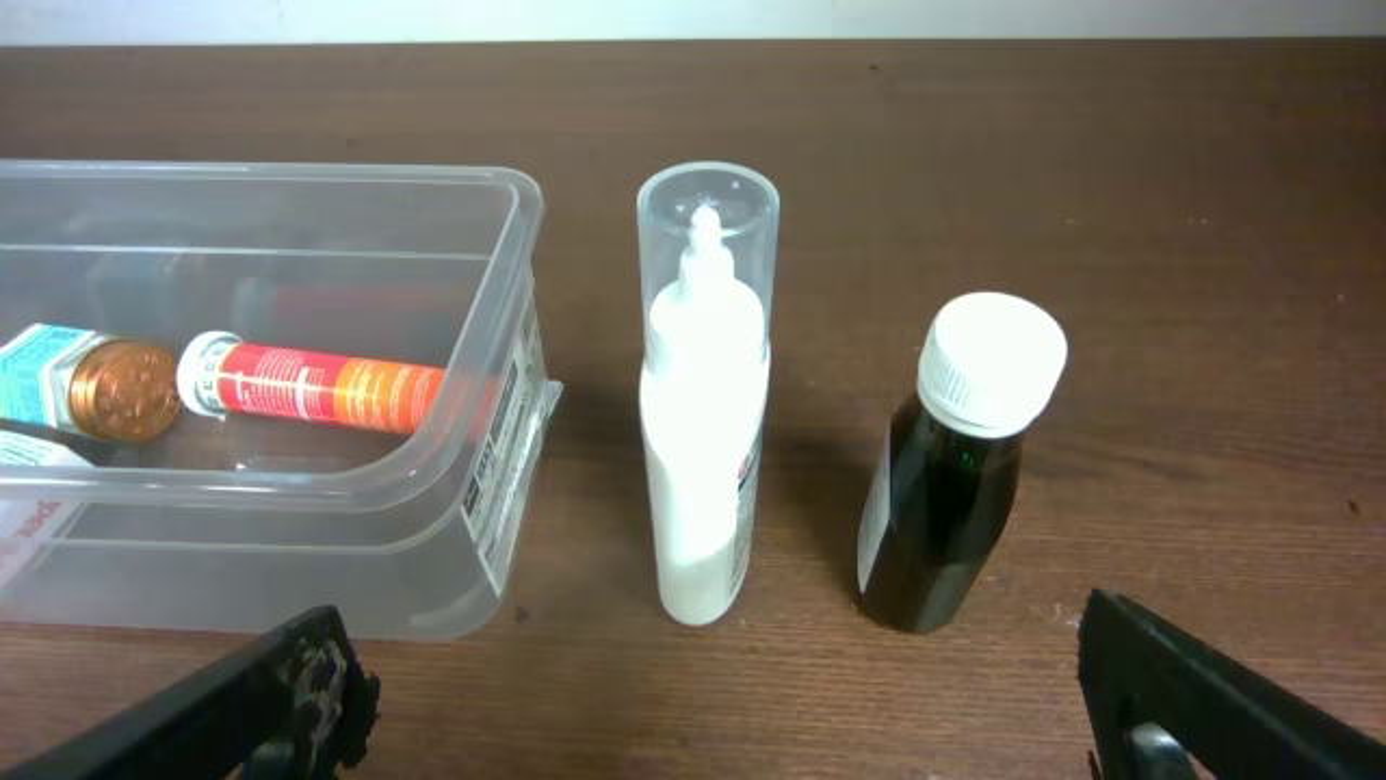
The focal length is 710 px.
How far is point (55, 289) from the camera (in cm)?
28.0
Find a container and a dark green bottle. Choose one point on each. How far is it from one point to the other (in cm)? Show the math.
Container: at (252, 518), depth ≈ 16.5 cm
Dark green bottle: at (992, 356), depth ≈ 15.4 cm
Offset in the image plane ≈ 17.4 cm
Depth offset = 16.5 - 15.4 = 1.1 cm
Straight-line distance = √(offset in the image plane² + depth offset²) = √(17.4² + 1.1²) = 17.4 cm
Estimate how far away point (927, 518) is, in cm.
18.3
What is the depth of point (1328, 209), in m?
0.385
